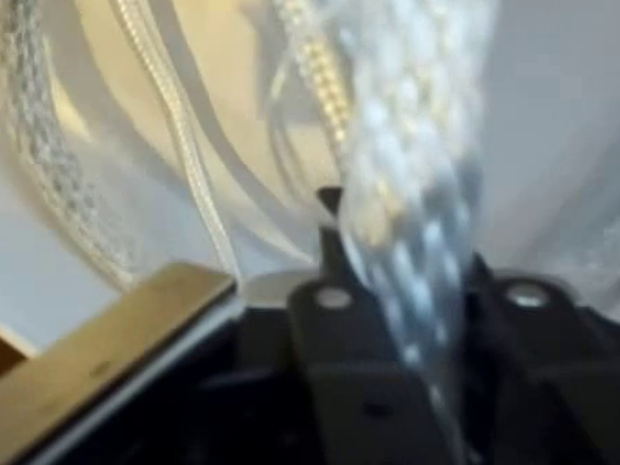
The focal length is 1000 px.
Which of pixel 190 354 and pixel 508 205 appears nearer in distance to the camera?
pixel 190 354

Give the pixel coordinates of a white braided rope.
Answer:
(441, 4)

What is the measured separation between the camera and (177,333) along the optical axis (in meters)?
0.12

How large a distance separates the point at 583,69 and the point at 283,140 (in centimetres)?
8.2

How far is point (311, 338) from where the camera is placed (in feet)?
0.40

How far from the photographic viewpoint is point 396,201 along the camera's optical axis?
0.485 feet

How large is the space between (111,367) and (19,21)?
7.17 inches

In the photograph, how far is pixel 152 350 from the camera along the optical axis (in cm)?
11.6

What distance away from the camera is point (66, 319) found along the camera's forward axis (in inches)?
9.74

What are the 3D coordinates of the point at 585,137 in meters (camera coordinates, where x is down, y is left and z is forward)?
(-0.026, -0.074, 0.281)

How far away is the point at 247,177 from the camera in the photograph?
288 mm

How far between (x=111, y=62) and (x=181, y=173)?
0.04 m

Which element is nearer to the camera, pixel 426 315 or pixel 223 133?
pixel 426 315

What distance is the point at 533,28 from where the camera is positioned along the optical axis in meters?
0.27

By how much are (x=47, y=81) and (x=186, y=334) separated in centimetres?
17.8

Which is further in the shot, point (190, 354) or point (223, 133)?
point (223, 133)

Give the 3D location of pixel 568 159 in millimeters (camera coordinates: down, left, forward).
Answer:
(-21, -71, 285)

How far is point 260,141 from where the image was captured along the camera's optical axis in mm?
284
